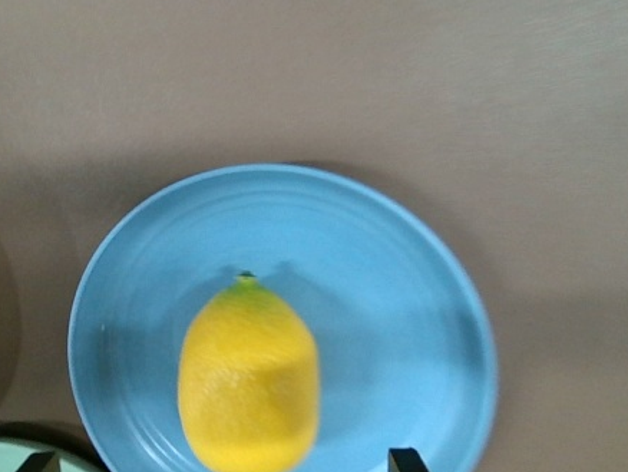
Q1. distance camera the surface at (x=531, y=280)
A: 98.6 cm B: 40.9 cm C: 63.5 cm D: 26.3 cm
A1. D

Q2. Any idea how far the blue plate at pixel (x=405, y=310) is from the yellow lemon at pixel (x=247, y=380)?
A: 8.5 cm B: 15.3 cm
A2. A

Q3. Find the depth of the surface at (x=214, y=60).
A: 12.2 cm B: 54.1 cm C: 114.1 cm D: 25.7 cm
A3. D

Q4. Would you say the blue plate at pixel (x=405, y=310) sits under 50 cm away from the camera?
A: Yes B: No
A4. A

Q5. Work out which of the yellow lemon at pixel (x=247, y=380) and the surface at (x=524, y=238) is closer to the camera.
A: the yellow lemon at pixel (x=247, y=380) B: the surface at (x=524, y=238)
A5. A

Q6. Is the surface at (x=347, y=5) set back farther from the camera than the surface at (x=12, y=359)?
A: Yes B: No
A6. B

Q7. Estimate the true distance between the surface at (x=214, y=60) and the surface at (x=347, y=5).
A: 11.7 cm B: 6.4 cm
A7. B

